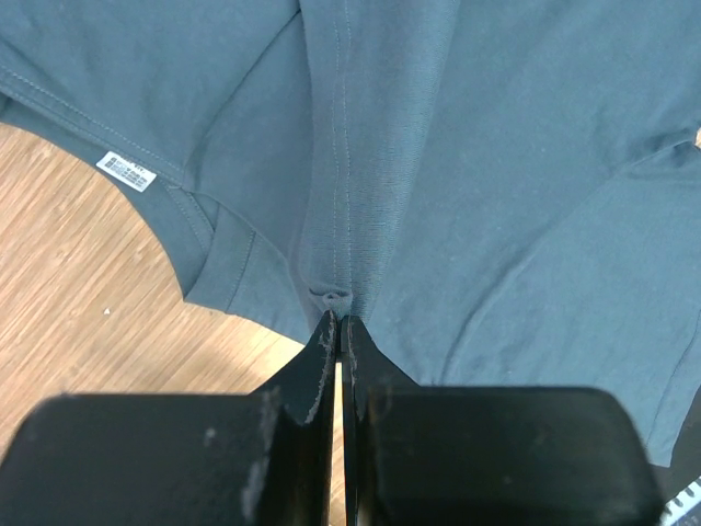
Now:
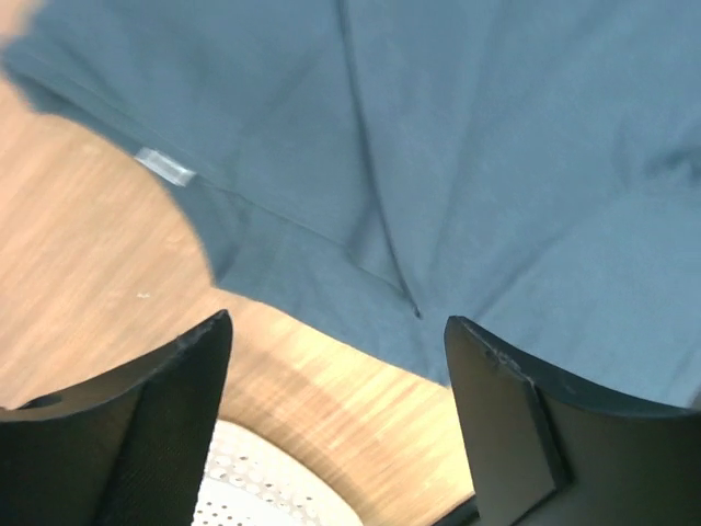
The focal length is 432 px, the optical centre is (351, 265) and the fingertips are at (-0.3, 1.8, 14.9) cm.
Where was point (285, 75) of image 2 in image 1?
[244, 61]
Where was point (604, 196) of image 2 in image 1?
[588, 182]
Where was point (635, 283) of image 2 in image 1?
[628, 272]
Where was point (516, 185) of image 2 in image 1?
[499, 175]
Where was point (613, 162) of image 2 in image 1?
[595, 147]
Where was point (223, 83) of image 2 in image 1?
[182, 74]
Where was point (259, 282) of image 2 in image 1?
[230, 292]
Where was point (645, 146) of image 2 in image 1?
[626, 130]
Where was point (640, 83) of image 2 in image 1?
[615, 67]
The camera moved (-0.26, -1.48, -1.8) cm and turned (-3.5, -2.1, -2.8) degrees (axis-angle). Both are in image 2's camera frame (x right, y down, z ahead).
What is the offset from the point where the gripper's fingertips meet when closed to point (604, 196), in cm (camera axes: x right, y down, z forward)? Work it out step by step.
Same point in image 1: (588, 182)
Lens distortion: small
Corrected for the turn = (588, 182) rotated by (3.5, 2.1, 2.8) degrees = (617, 165)
Disparity in y = 165 - 196 = -31 px
Pixels from centre = 165 - 265 = -100 px
Depth = (focal length × move down - pixels from centre × move ahead) / disparity = (432 × (-1.48) - (-100) × (-1.8)) / (-31) = (-639.36 - 180) / (-31) = -819.36 / (-31) = 26.4 cm
Right of the camera ≈ 15.6 cm
Down from the camera ≈ -4.3 cm
From the fingertips = (right, down, depth) - fingertips = (15.6, -4.3, 26.4) - (-0.3, 1.8, 14.9) = (15.9, -6.1, 11.5) cm
If I closed now, would that point be between the fingertips? no
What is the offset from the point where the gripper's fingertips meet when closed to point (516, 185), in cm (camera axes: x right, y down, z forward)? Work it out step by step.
Same point in image 1: (499, 175)
Lens distortion: small
Corrected for the turn = (499, 175) rotated by (3.5, 2.1, 2.8) degrees = (524, 154)
Disparity in y = 154 - 185 = -31 px
Pixels from centre = 154 - 265 = -111 px
Depth = (focal length × move down - pixels from centre × move ahead) / disparity = (432 × (-1.48) - (-111) × (-1.8)) / (-31) = (-639.36 - 199.8) / (-31) = -839.16 / (-31) = 27.1 cm
Right of the camera = (x - centre x) × depth / focal length = (516 - 351) × 27.1 / 432 = 10.4 cm
Down from the camera = (y - centre y) × depth / focal length = (185 - 265) × 27.1 / 432 = -5.0 cm
From the fingertips = (right, down, depth) - fingertips = (10.4, -5.0, 27.1) - (-0.3, 1.8, 14.9) = (10.7, -6.8, 12.2) cm
If I closed now, would that point be between the fingertips? no
